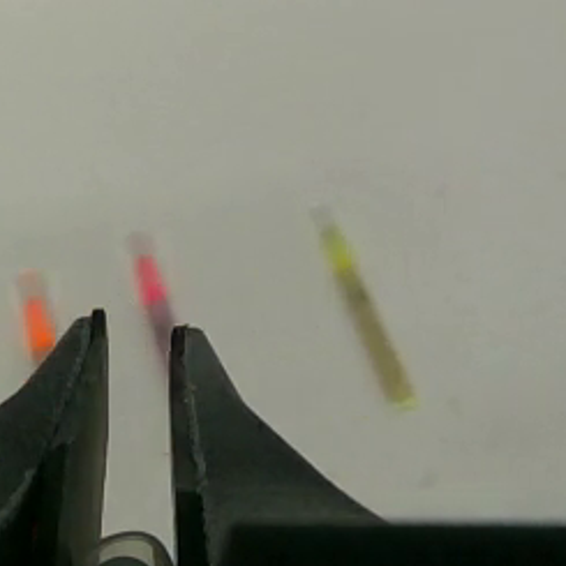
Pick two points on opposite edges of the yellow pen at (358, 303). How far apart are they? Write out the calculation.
Physical size ≈ 11.9 cm
Endpoints: (317, 209), (405, 407)
Size in pixels = sqrt((405 - 317)^2 + (407 - 209)^2) = 217 px
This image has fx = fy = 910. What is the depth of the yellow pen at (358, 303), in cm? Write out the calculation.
Depth = focal length * physical size / size in pixels = 910 * 11.9 / 217 = 49.9 cm
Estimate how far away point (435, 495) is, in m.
0.452
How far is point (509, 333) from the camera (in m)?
0.512
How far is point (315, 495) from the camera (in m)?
0.081
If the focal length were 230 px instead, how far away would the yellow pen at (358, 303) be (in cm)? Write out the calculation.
Depth = focal length * physical size / size in pixels = 230 * 11.9 / 217 = 12.6 cm
